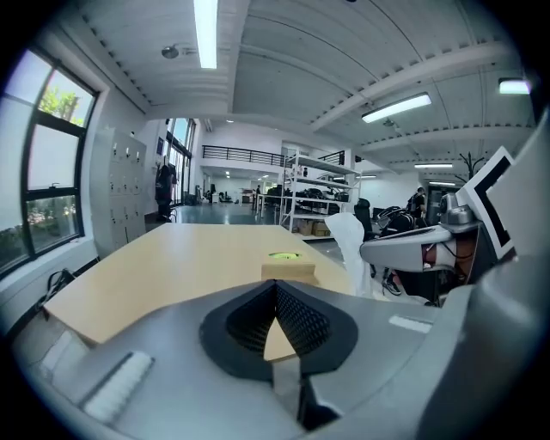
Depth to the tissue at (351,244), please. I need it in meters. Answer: roughly 0.153 m
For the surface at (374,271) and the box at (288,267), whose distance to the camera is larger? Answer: the surface at (374,271)
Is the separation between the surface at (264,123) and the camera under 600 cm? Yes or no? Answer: yes
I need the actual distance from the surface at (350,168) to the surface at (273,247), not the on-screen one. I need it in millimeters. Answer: roughly 3149 mm
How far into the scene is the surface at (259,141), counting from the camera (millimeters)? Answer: roughly 4793 mm
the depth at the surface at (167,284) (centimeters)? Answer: roughly 29.5 cm
